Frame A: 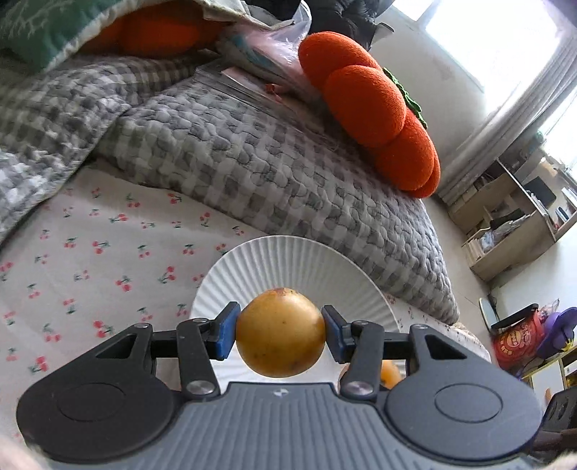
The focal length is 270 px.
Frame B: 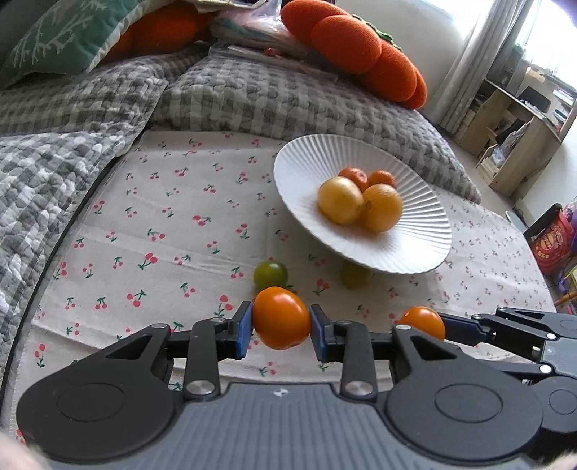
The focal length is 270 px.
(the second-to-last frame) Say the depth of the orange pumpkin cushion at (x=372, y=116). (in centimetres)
Roughly 31.8cm from the viewpoint.
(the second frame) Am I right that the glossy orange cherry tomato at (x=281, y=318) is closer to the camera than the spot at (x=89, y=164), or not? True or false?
True.
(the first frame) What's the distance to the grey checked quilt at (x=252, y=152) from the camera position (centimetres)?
Roughly 28.2cm from the viewpoint.
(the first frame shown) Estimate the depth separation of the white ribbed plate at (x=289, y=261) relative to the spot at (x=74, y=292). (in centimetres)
8.5cm.
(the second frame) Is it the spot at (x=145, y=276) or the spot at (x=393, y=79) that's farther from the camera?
the spot at (x=393, y=79)
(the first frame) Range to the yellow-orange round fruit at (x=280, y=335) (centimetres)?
About 11.3cm from the camera.
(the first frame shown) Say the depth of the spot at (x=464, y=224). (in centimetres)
Roughly 197.8cm from the viewpoint.
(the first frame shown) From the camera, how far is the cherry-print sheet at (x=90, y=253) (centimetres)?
Maybe 19.5cm.
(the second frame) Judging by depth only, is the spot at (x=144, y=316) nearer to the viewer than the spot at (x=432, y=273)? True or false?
True.
